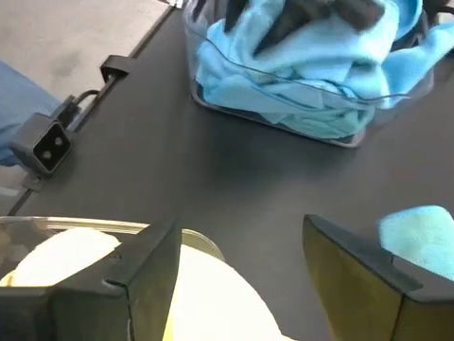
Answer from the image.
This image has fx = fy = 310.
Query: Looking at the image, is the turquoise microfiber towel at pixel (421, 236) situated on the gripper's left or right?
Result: right
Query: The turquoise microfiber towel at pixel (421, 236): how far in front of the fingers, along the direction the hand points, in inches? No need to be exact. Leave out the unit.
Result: 5
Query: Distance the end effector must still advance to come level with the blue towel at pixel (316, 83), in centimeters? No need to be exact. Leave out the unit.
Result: 19
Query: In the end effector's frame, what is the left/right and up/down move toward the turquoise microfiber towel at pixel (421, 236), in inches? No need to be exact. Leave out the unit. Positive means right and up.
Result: +7, -4
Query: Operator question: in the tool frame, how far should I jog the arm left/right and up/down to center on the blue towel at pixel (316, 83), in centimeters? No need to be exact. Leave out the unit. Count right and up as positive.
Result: +8, +3
